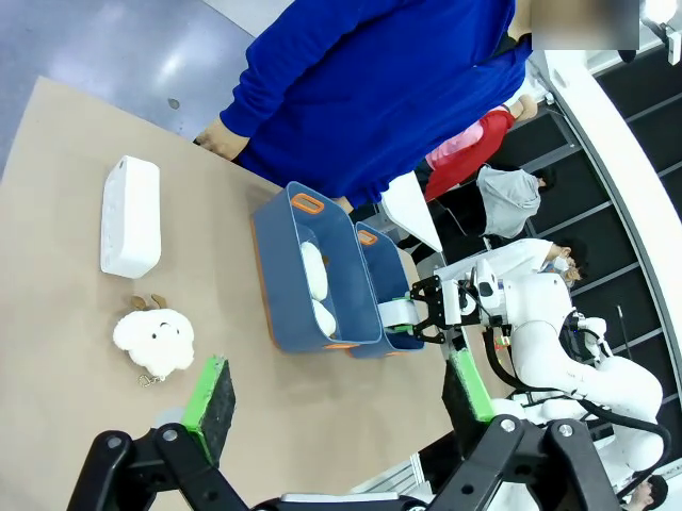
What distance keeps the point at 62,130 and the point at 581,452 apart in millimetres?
591

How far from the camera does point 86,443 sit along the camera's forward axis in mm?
293

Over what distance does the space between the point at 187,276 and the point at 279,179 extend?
0.40 metres

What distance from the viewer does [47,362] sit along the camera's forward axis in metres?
0.29

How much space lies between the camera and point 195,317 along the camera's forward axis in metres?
0.48

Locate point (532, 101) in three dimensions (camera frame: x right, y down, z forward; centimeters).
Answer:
(134.5, -127.6, 239.7)

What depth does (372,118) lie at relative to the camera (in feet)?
2.23

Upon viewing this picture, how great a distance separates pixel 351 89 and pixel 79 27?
5.217 feet

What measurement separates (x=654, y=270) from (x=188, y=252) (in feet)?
14.76

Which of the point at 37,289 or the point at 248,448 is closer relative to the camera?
the point at 37,289

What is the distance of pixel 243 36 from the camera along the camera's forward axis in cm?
244.3

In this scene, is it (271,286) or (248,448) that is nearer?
(248,448)

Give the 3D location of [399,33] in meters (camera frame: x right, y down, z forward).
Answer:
(0.082, -0.395, 0.538)

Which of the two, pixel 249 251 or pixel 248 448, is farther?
pixel 249 251

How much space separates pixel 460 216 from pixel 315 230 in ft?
10.16

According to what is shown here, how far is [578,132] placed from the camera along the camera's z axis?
4.23m

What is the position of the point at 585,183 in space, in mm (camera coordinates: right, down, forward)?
(3003, -1169, 4143)

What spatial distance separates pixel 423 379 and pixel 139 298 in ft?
2.53

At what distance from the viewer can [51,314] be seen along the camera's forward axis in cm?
31.5

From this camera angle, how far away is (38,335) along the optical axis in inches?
11.57

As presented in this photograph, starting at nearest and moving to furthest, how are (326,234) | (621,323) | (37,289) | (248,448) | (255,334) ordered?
(37,289), (248,448), (255,334), (326,234), (621,323)

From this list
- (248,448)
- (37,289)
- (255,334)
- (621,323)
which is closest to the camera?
(37,289)

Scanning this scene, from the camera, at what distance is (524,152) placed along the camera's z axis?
4.89 meters
